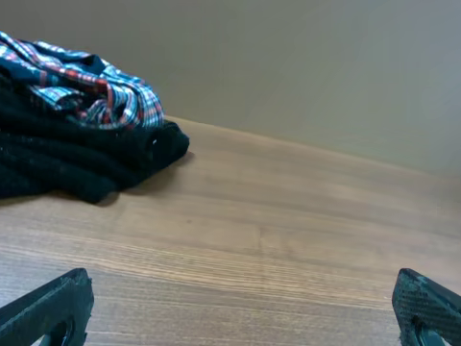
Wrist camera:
how far the plaid from gripper fingers
Use mm. No need to be exact.
Answer: Close to 352 millimetres.
How far do the fingertips need to slide left or right to match up with the black garment at (15,153)? Use mm. No need to be exact.
Answer: Approximately 235 millimetres to the left.
So how far away from us is the black garment at (15,153) in this picture? Use mm. No need to be exact.
Answer: Close to 316 millimetres.
